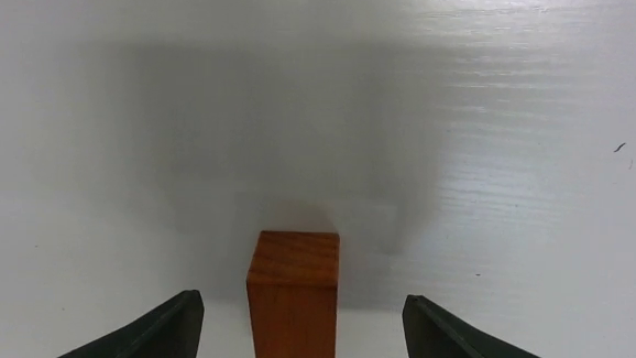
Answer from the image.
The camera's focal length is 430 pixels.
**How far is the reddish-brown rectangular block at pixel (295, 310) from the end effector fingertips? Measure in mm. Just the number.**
6

